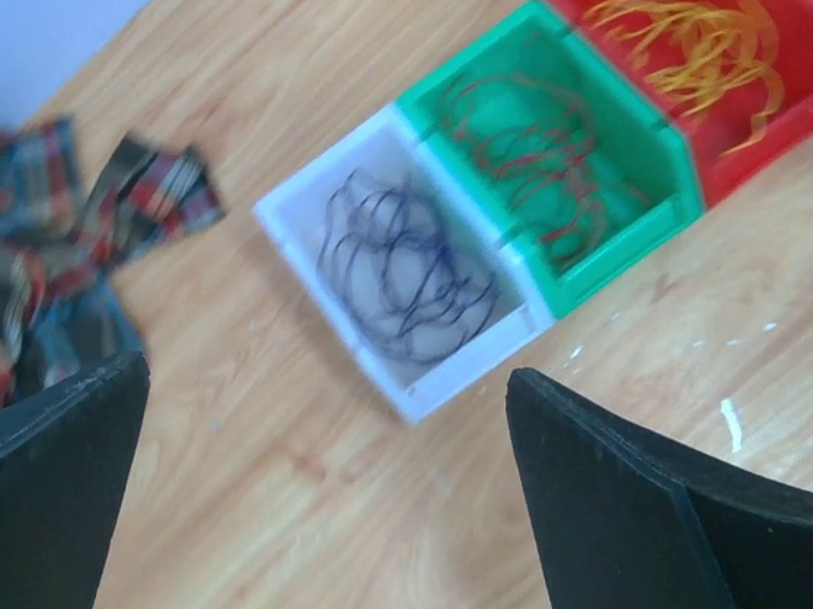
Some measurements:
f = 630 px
The axial distance from the jaws to the green plastic bin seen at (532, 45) is 13.3 inches.
Compared with the jaws, the green plastic bin is off to the right.
